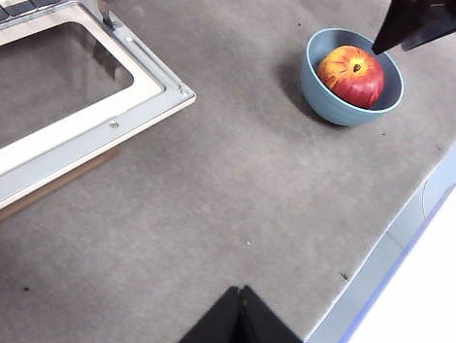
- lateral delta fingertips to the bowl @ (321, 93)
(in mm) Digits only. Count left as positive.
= -85
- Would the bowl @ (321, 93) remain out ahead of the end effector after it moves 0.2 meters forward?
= yes
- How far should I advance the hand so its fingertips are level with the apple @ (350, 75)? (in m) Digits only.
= 0.384
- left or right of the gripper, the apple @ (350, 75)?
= right
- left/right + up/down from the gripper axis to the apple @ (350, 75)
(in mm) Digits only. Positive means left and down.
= -117, -42
